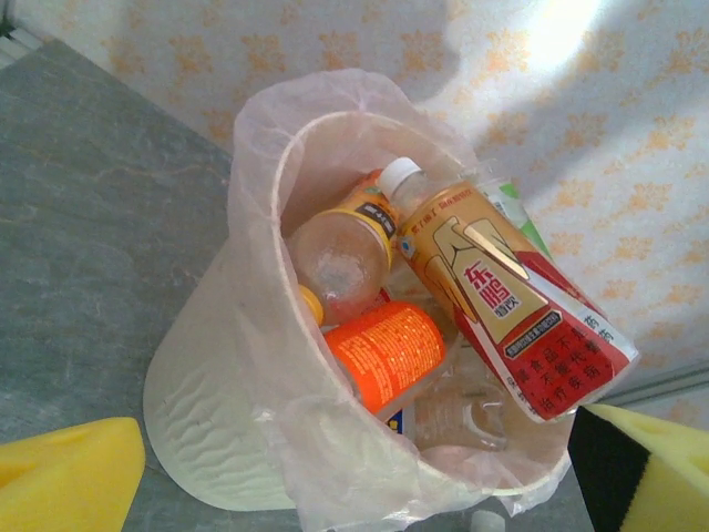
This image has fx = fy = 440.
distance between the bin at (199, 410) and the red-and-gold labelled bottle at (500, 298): 203 mm
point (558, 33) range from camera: 457 mm
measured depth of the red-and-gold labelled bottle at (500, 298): 237 mm
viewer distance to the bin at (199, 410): 287 mm
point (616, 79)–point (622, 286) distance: 356 mm
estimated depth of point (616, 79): 479 mm
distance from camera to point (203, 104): 587 mm
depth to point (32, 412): 355 mm
